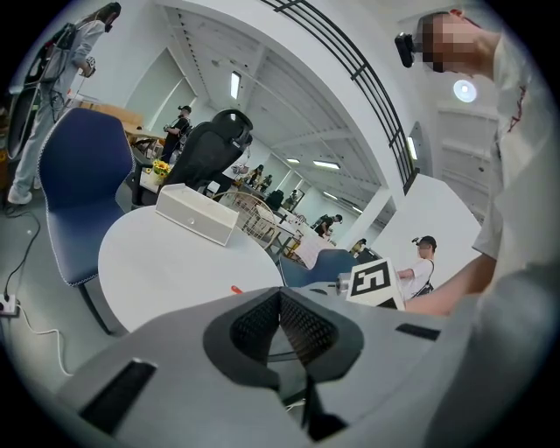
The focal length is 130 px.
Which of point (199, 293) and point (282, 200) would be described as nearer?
point (199, 293)

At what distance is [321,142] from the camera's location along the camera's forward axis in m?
2.985

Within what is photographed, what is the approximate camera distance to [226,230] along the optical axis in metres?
0.370

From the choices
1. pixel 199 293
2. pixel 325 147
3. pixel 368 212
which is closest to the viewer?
pixel 199 293

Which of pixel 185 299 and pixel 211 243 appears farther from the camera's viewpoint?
pixel 211 243

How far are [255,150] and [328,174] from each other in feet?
9.501

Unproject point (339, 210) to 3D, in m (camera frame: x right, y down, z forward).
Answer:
(2.244, -0.496, 4.630)

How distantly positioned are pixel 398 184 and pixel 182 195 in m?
3.722

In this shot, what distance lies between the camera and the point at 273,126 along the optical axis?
3791mm

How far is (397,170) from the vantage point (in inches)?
83.89

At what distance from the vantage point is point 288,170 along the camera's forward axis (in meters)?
5.040

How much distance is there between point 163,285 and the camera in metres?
0.178

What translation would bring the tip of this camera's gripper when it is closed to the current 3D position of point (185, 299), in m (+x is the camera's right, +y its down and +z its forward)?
(-0.174, 0.082, 0.076)

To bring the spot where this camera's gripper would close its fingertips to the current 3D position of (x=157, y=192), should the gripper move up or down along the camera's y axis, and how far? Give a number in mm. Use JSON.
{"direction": "up", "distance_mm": 265}

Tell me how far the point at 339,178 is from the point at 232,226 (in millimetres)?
4712

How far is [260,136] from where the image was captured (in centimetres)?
455.1

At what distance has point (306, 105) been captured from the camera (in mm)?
2036

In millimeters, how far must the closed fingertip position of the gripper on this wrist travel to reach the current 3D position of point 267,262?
372

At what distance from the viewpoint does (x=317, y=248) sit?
173.4 centimetres

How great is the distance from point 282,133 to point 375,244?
442.4 cm

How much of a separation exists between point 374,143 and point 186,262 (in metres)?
2.683

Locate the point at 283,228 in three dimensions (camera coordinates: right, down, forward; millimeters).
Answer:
(80, 76, 1966)

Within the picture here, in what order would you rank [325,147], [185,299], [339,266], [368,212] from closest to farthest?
[185,299]
[339,266]
[368,212]
[325,147]

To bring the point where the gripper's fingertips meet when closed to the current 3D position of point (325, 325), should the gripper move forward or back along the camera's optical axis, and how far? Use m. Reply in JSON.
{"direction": "back", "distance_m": 0.054}

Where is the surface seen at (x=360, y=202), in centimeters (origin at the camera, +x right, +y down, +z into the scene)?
(287.1, -74.2, 414.0)

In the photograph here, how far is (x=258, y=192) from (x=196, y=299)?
398.0 centimetres

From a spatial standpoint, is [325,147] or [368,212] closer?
[368,212]
